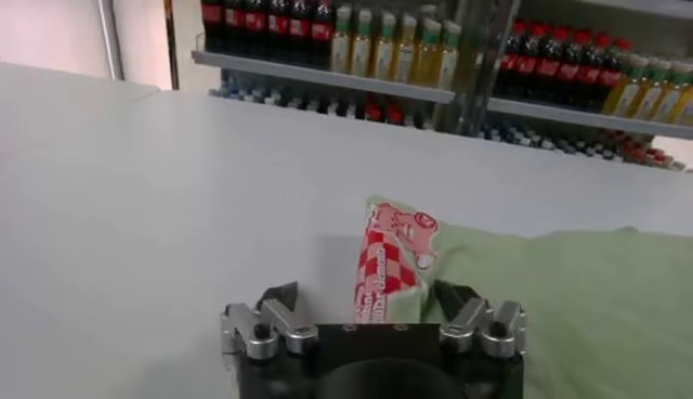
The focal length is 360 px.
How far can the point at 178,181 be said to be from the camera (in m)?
0.331

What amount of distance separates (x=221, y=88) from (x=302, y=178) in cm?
116.8

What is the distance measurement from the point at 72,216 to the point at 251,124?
0.252m

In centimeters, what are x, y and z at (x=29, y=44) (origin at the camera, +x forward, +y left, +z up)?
(178.8, 159.7, 80.5)

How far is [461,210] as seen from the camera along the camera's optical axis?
0.362 metres

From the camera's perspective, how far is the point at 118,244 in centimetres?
25.0

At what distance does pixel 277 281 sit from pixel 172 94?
0.416 metres

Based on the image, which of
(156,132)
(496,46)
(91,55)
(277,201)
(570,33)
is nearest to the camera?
(277,201)

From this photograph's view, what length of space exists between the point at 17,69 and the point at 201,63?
72.0 cm

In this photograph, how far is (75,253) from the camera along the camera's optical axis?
0.237m

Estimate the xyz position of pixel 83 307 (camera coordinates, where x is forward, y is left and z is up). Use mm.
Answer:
(203, 151, -58)

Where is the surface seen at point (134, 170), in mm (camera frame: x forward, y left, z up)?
(336, 201, 32)

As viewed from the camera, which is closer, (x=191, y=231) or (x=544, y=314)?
(x=544, y=314)

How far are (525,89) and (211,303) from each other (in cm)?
128.9

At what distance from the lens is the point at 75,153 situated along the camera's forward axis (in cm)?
34.8

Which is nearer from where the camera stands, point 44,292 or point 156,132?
point 44,292

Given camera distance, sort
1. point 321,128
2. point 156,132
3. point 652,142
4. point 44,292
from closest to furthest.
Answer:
point 44,292
point 156,132
point 321,128
point 652,142

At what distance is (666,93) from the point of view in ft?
3.857

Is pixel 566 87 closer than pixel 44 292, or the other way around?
pixel 44 292

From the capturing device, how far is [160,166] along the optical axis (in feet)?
1.153

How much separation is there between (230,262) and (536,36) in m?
1.263

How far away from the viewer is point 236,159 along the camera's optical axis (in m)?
0.386

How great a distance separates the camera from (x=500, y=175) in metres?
0.456
